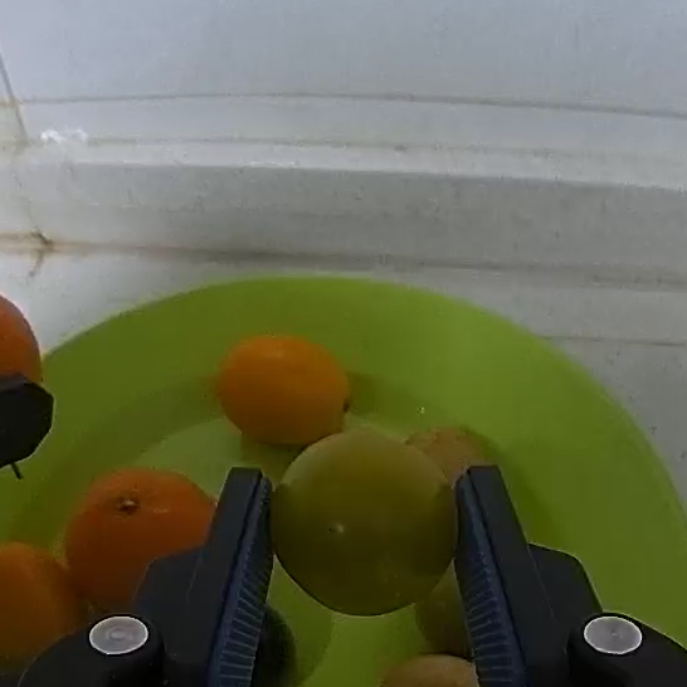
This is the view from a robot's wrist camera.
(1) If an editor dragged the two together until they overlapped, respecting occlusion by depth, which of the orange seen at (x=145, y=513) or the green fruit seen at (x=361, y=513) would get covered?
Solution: The orange.
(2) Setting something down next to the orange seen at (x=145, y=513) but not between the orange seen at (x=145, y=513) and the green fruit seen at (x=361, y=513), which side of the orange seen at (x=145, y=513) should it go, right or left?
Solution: Left.
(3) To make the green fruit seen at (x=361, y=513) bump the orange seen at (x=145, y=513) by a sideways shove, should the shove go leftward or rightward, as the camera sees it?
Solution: Leftward.
